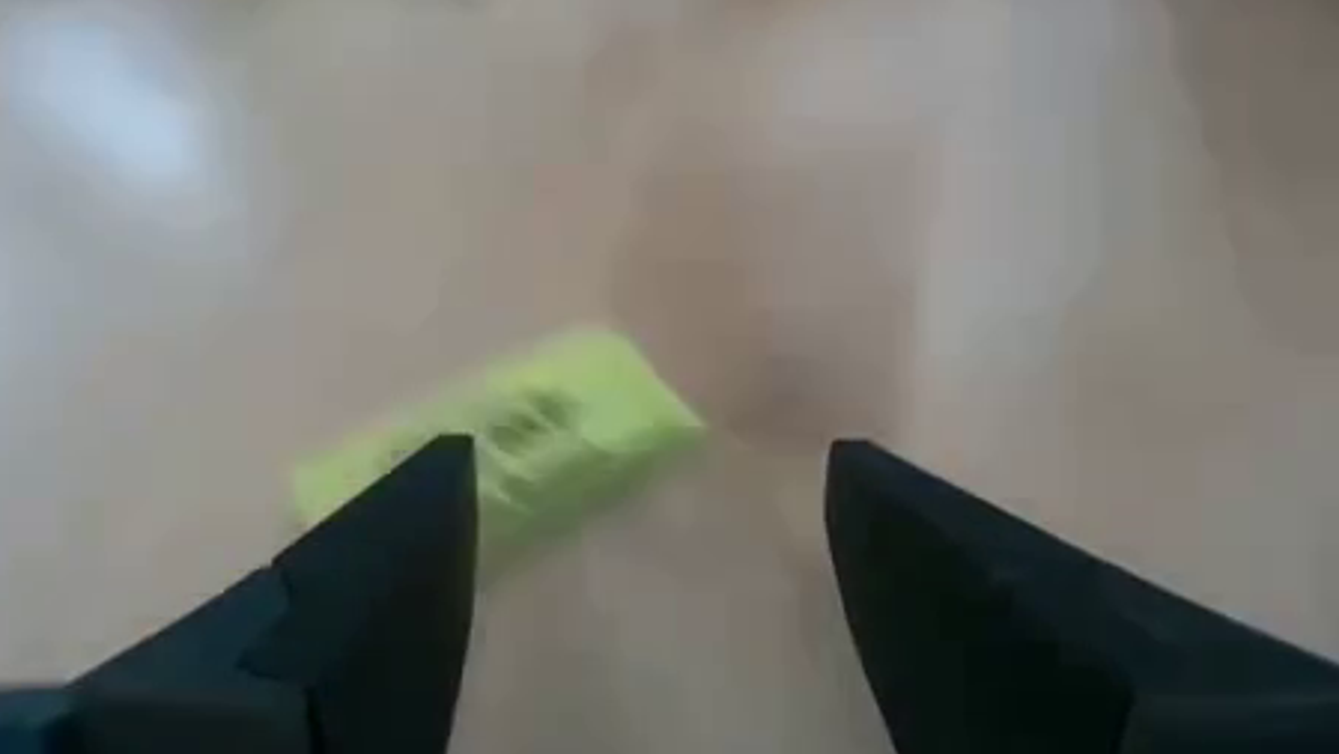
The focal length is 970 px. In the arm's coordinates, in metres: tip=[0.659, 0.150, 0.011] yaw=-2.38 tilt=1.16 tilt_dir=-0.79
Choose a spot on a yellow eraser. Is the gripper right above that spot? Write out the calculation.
Yellow eraser: at (502, 439)
Spot straight below the gripper: (670, 512)
Gap right in the image ~ -0.019 m
Gap up in the image ~ 0.009 m
Image right, in the arm's axes = (cos(yaw), sin(yaw)) = (cos(-2.38), sin(-2.38)) = (-0.724, -0.690)
Image up, in the arm's axes = (-sin(yaw), cos(yaw)) = (0.690, -0.724)
Move = gap right * image right + gap up * image up = -0.019 * (-0.724, -0.690) + 0.009 * (0.690, -0.724) = (0.020, 0.007) m
Goal = tip + move = (0.659, 0.150) + (0.020, 0.007) = (0.679, 0.157) m
Distance to move = sqrt(0.020**2 + 0.007**2) = 0.021 m
Lined up (within 0.02 m)? 0.021 >= 0.02, so no
